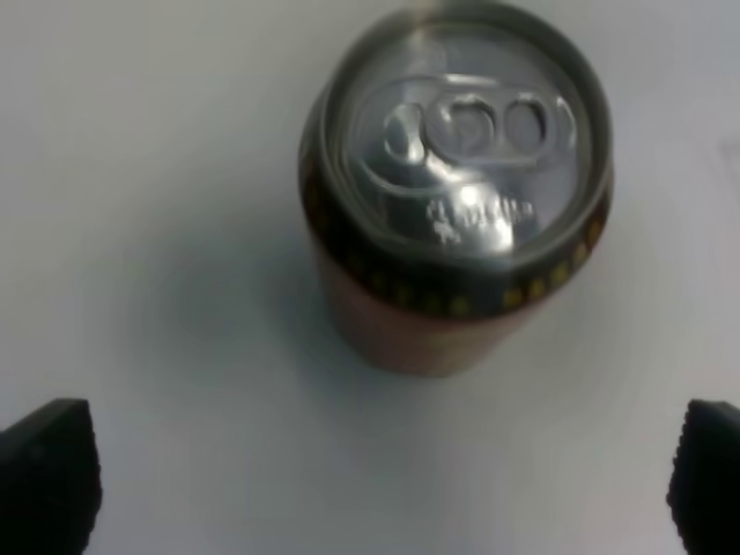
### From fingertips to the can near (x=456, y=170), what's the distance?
0.05 m

